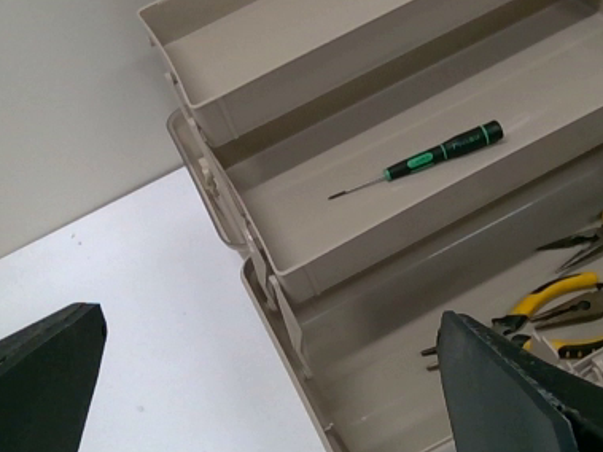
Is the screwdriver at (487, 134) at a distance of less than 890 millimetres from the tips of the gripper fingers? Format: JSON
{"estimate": true}
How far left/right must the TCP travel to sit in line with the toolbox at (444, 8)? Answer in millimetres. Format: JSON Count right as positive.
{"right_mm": 121}
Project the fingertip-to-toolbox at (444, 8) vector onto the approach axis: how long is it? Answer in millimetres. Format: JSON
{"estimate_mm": 368}
